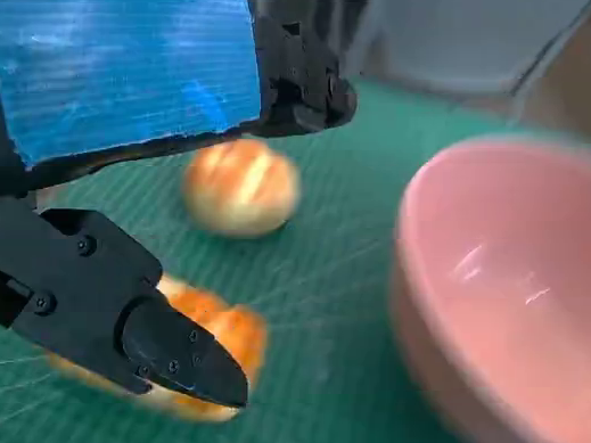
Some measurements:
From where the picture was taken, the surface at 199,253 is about 30.0 centimeters away.
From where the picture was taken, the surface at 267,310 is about 27.9 centimeters away.
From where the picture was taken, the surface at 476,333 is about 27.7 centimeters away.
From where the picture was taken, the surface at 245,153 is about 32.0 centimeters away.
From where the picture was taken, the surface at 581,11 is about 89.0 centimeters away.
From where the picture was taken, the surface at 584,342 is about 27.4 centimeters away.
